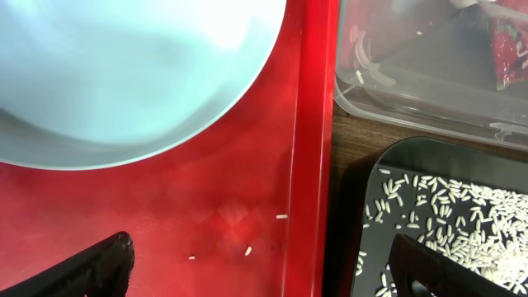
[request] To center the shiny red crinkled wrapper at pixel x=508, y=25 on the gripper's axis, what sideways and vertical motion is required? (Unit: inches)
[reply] right: 6.2 inches, then up: 2.8 inches
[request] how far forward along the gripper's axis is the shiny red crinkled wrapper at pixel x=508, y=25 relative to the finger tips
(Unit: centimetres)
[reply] 11.6 centimetres
